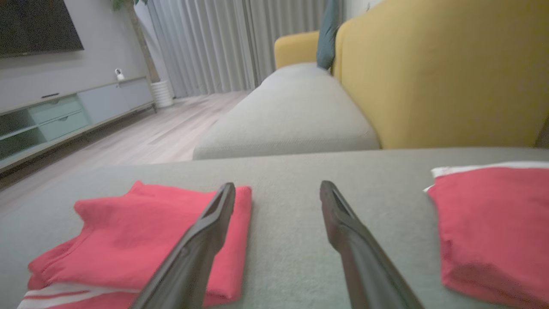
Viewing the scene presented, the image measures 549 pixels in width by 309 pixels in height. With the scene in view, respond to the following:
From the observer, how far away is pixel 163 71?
138.26 inches

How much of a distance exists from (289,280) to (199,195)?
0.15 meters

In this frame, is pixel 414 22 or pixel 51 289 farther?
pixel 414 22

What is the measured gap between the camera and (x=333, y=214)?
0.09 m

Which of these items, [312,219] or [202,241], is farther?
[312,219]

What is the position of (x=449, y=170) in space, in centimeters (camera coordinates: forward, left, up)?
(23.5, -19.8, 0.2)

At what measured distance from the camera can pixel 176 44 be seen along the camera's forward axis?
3465 millimetres

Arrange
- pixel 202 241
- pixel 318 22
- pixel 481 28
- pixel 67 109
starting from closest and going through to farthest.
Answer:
1. pixel 202 241
2. pixel 481 28
3. pixel 67 109
4. pixel 318 22

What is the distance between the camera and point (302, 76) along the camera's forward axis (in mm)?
1475

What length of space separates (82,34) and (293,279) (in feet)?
11.04

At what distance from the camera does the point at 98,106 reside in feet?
6.89

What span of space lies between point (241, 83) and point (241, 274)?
12.603 ft

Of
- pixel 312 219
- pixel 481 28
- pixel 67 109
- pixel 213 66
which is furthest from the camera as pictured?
pixel 213 66

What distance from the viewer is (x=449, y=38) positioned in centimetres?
37.0

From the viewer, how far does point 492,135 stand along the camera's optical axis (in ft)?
1.42

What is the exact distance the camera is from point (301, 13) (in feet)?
9.94

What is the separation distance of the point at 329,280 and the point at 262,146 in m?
0.45

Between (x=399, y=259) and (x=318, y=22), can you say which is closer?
(x=399, y=259)

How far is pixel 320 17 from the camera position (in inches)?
119.03

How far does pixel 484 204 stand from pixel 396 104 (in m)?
0.40

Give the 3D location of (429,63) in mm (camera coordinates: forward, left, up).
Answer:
(402, -302, 210)

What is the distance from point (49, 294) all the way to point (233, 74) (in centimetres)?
384.5

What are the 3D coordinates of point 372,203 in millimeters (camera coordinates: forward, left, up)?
(247, -115, -38)
